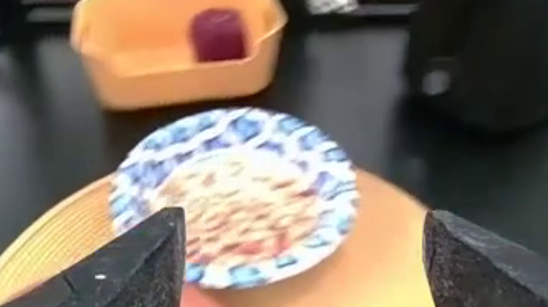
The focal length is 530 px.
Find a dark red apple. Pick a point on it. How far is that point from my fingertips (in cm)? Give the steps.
Where the fingertips would meet: pixel (312, 231), depth ≈ 10.9 cm
Dark red apple: pixel (216, 25), depth ≈ 53.5 cm
Ahead = object depth − fingertip depth = 53.5 − 10.9 = 42.6 cm
Right of the fingertips ≈ -5.5 cm
Down from the fingertips ≈ -13.6 cm
Total distance = √(ahead² + right² + down²) = √(42.6² + (-5.5)² + (-13.6)²) = 45.1 cm
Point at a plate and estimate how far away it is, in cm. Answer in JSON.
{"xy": [224, 129], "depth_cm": 46.8}
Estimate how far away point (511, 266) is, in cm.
7.7
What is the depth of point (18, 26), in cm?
67.8
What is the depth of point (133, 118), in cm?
54.4
